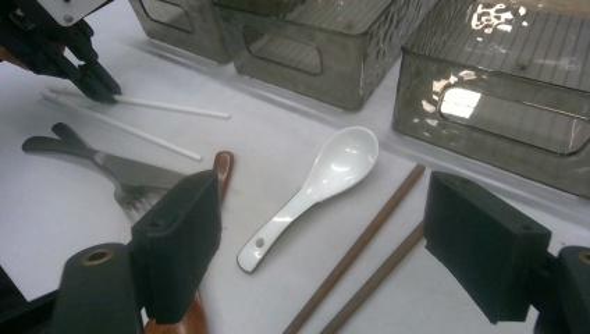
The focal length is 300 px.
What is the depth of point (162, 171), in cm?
24.2
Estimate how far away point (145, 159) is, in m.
0.275
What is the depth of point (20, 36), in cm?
24.6
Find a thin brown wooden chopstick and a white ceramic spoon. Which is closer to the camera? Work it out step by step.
Thin brown wooden chopstick: at (380, 219), depth ≈ 21.1 cm
White ceramic spoon: at (347, 157), depth ≈ 24.7 cm
Comparison: 21.1 < 24.7
Closer: thin brown wooden chopstick
